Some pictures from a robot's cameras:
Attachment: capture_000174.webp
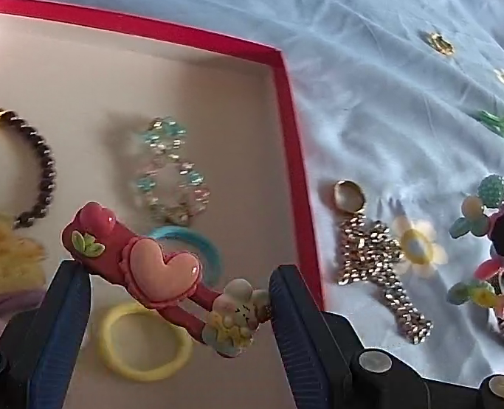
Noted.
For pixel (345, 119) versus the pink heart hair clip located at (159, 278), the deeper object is pixel (345, 119).
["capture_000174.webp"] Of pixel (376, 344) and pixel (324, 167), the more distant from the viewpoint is pixel (324, 167).
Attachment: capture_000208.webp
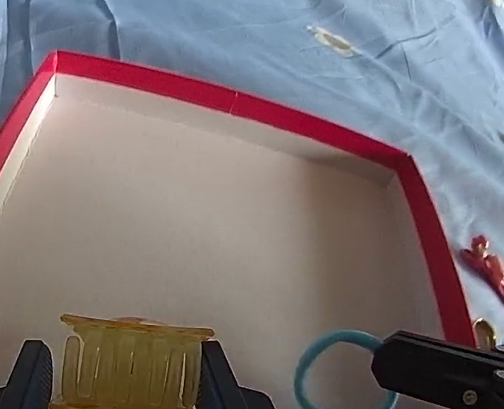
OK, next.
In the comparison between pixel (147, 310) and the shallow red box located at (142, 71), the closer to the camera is pixel (147, 310).
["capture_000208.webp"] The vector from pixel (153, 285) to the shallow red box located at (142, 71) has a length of 11.3cm.
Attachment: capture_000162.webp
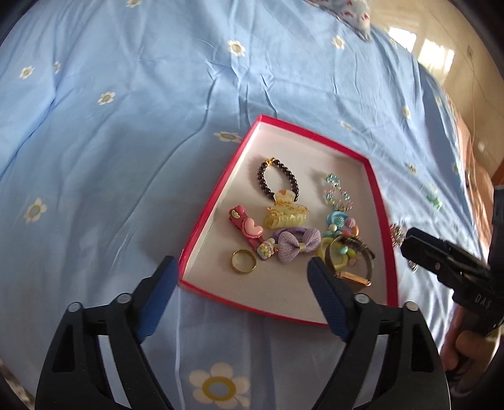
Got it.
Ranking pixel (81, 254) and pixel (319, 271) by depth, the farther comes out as pixel (81, 254).
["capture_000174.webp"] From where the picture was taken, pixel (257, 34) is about 32.3cm away.
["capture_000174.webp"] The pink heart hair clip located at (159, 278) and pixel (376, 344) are 14.9cm apart.
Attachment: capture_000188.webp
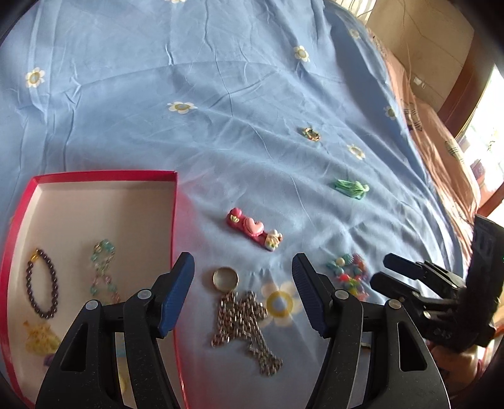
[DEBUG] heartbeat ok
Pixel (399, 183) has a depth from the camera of 30.6cm.
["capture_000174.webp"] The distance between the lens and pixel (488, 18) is 56.9cm.
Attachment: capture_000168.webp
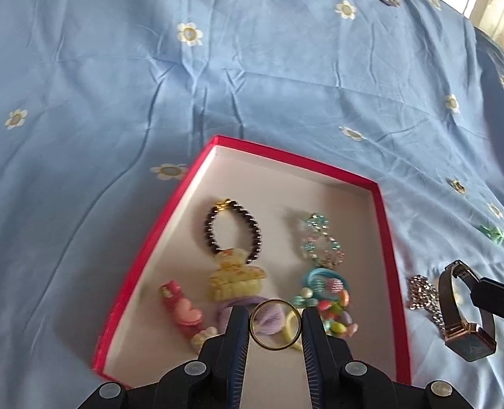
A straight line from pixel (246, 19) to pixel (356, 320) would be 50.1cm long.
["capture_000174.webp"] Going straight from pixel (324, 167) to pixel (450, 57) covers 26.6cm.
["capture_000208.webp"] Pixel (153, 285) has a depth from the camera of 16.9cm.
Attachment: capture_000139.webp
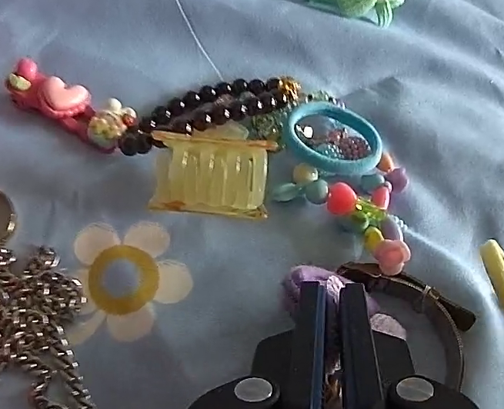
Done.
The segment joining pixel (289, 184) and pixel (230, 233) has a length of 2.9cm.
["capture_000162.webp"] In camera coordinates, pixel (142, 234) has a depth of 15.9cm.
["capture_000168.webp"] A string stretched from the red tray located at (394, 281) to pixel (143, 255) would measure 21.5cm.
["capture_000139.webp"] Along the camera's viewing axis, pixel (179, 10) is 21.2cm out.
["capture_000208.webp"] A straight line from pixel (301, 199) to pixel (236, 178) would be 3.6cm long.
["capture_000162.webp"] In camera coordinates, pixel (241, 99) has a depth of 38.5cm.
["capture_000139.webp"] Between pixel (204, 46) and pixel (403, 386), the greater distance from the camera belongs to pixel (204, 46).
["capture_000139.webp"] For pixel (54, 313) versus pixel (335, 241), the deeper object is pixel (335, 241).
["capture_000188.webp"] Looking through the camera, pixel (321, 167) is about 26.0cm away.
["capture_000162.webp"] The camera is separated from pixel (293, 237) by 17.6cm.
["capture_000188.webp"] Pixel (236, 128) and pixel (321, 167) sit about 13.5cm from each other.
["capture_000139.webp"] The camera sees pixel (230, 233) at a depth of 17.3cm.
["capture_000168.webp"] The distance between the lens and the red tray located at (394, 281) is 23.0cm.
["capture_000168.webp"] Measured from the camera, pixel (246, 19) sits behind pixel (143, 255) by 24.2cm.
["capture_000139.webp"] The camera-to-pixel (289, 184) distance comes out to 18.0cm.
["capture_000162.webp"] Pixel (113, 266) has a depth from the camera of 13.7cm.
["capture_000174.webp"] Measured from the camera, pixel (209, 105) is 28.6cm away.
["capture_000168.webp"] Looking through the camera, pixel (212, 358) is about 8.2cm away.
